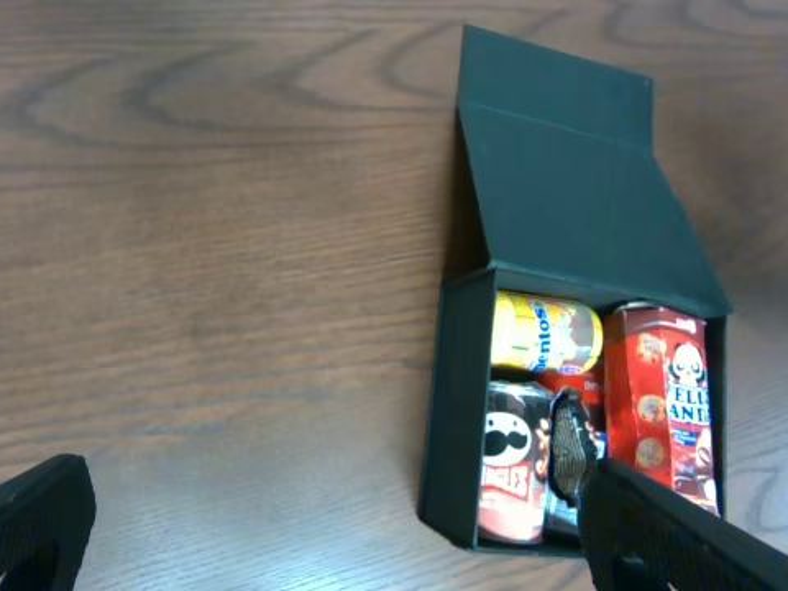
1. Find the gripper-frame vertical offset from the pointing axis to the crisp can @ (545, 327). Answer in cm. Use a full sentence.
The up/down move of the end effector in its own frame that lines it up with the crisp can @ (545, 327) is 10.9 cm down.
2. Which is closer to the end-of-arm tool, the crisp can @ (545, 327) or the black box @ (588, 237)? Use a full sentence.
Measured against the crisp can @ (545, 327) and the black box @ (588, 237), the gripper tips sit closer to the crisp can.
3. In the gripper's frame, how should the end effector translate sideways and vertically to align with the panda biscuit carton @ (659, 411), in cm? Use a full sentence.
Aligning the claw with the panda biscuit carton @ (659, 411) in the gripper's own frame takes 21.9 cm to the right and 15.4 cm down.
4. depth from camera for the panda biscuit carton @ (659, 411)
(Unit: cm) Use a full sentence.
The panda biscuit carton @ (659, 411) has a depth from the camera of 35.4 cm.
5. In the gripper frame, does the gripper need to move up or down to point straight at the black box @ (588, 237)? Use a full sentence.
To aim directly at the black box @ (588, 237), the end effector must shift, in its own frame, down.
